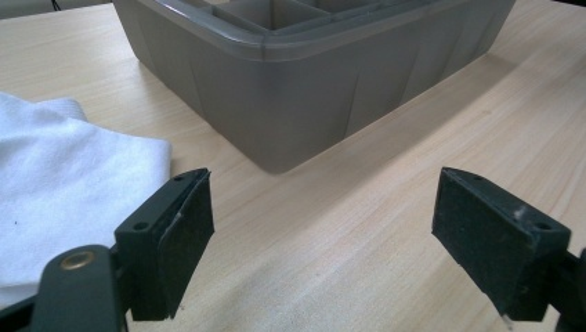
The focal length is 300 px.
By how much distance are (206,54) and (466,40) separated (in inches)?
8.04

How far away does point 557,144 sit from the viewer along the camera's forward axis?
0.654 ft

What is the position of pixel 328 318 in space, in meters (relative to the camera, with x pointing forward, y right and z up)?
(0.118, 0.014, -0.060)

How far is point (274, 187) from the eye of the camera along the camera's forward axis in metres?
0.165

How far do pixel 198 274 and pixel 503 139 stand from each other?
0.209m

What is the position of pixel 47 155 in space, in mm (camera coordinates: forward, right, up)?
(132, -109, 5)

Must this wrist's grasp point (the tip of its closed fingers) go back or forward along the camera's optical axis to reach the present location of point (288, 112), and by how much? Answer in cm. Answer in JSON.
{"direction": "forward", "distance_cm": 2.8}

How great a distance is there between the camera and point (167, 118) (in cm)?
20.8

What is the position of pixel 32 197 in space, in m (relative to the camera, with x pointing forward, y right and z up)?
(0.124, -0.109, -0.013)

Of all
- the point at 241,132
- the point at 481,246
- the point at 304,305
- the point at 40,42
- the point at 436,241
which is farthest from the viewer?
the point at 40,42

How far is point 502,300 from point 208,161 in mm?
152

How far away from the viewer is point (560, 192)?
0.552 feet

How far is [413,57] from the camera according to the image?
18.9 centimetres

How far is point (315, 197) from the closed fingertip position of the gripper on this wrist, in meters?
0.049

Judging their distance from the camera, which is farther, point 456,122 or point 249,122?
point 456,122

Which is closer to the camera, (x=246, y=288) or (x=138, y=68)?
(x=246, y=288)

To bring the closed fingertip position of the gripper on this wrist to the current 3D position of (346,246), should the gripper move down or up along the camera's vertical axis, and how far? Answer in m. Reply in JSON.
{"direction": "down", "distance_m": 0.030}

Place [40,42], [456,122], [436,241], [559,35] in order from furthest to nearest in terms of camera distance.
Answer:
[559,35] → [40,42] → [456,122] → [436,241]

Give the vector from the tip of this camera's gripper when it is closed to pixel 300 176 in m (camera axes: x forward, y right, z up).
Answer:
(0.058, -0.005, 0.002)

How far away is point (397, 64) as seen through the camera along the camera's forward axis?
18.0 cm

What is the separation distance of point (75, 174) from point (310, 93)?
0.114m

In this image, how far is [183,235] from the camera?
0.076 metres

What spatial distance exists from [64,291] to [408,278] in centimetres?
12.2

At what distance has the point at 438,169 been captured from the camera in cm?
17.9

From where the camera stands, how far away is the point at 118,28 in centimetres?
32.1

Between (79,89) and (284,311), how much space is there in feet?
0.759
